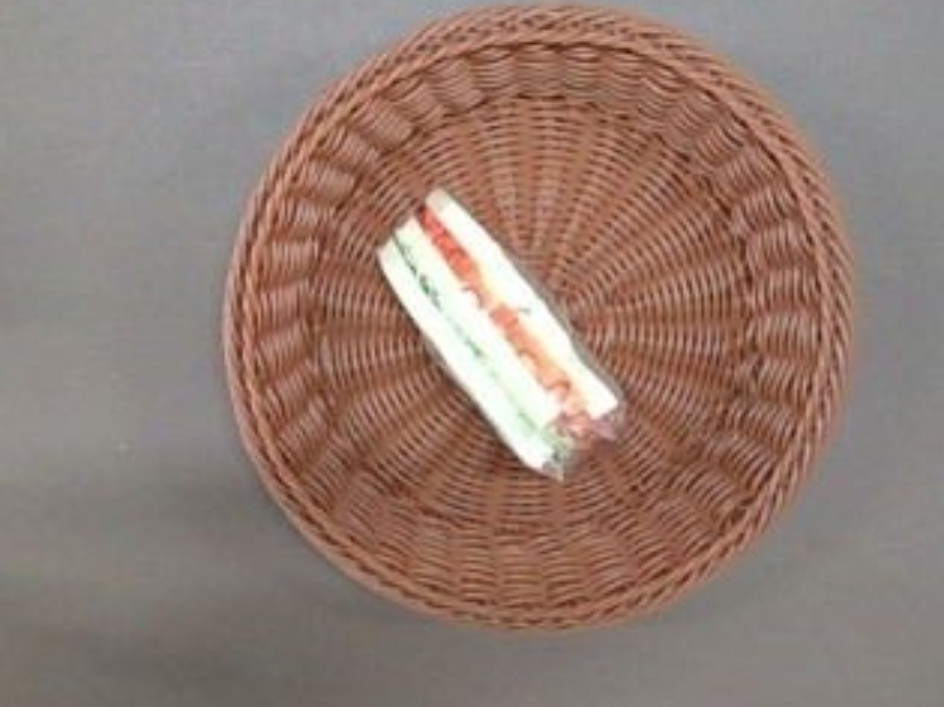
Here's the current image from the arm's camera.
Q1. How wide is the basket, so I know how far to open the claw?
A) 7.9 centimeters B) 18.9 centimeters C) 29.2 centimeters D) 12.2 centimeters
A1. C

